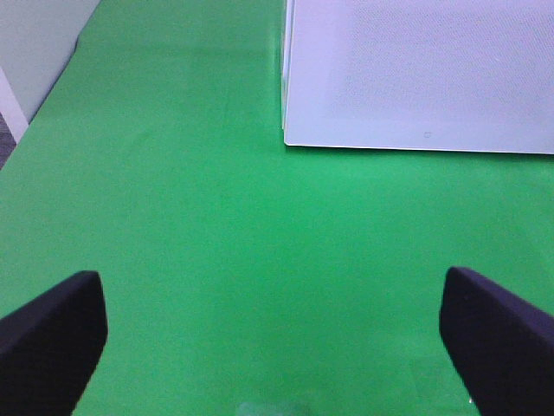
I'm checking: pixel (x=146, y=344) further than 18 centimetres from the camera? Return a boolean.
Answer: True
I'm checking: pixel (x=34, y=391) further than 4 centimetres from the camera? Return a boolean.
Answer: True
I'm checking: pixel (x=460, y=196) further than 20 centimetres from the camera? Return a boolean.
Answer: True
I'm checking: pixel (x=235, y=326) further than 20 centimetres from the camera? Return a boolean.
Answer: True
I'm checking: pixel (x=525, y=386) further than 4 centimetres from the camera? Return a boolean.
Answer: True
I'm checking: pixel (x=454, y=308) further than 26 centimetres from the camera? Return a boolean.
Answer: False
